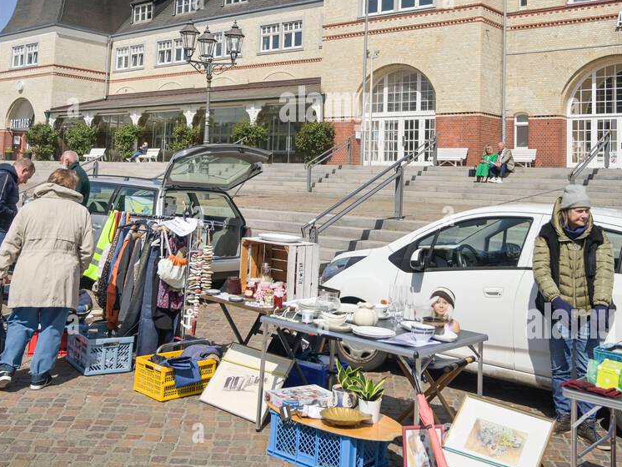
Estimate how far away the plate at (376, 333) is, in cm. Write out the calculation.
Opposite edges: (351, 328), (394, 335)
Physical span ~ 31.3 cm
Apparent span = sqrt((394 - 351)**2 + (335 - 328)**2) = 44 px
Focal length ~ 640 px
Depth = focal length * physical span / apparent span = 640 * 31.3 / 44 = 455.3 cm
